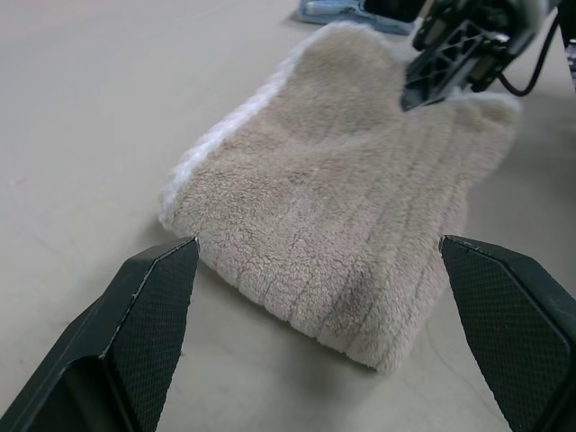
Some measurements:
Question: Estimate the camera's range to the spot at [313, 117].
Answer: Close to 18.0 centimetres.

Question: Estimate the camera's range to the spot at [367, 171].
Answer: Close to 15.1 centimetres.

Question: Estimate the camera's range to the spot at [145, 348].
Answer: Close to 6.7 centimetres.

